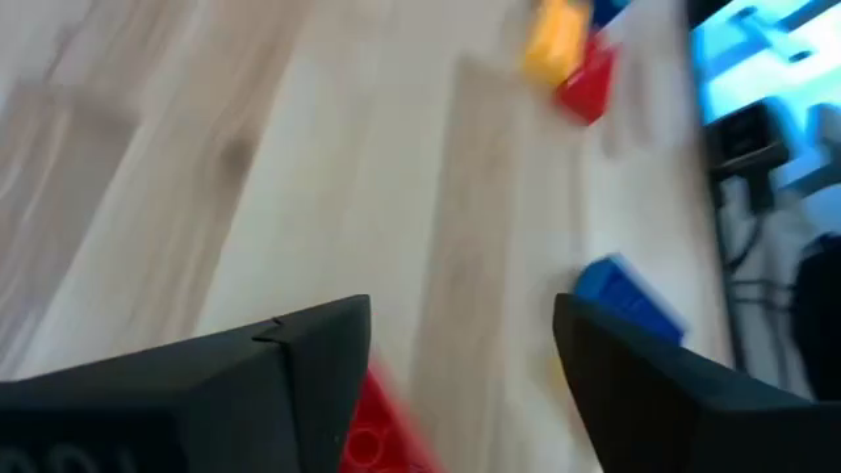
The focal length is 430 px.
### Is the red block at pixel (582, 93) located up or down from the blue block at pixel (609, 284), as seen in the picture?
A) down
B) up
B)

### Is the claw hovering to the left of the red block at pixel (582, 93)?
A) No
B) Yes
B)

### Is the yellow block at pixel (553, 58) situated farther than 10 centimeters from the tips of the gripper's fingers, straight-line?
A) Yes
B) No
A)

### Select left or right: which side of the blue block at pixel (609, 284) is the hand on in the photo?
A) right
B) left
B)

